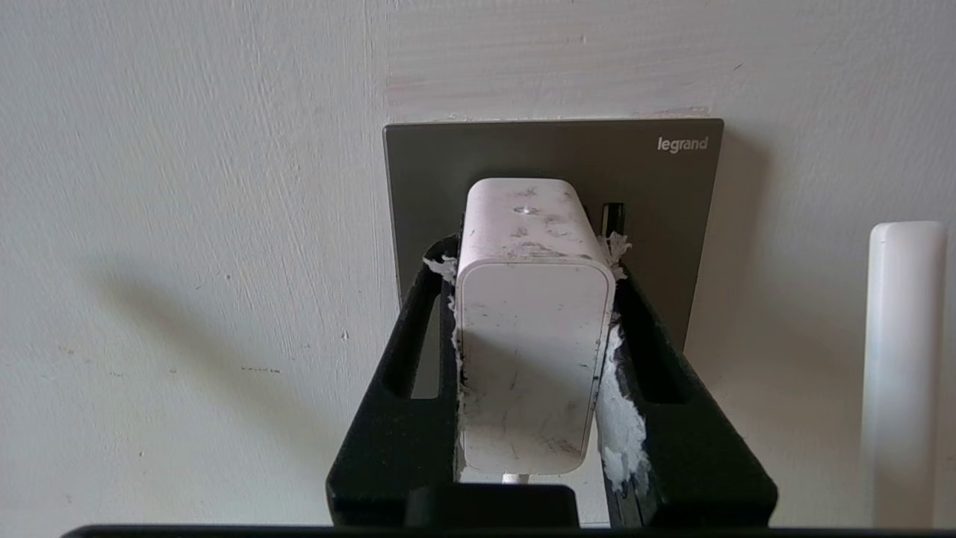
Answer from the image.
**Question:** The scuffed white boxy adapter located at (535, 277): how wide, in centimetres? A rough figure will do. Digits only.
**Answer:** 3

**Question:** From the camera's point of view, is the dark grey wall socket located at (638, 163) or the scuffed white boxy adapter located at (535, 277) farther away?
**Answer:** dark grey wall socket

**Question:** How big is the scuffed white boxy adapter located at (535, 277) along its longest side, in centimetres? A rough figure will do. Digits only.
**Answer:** 8

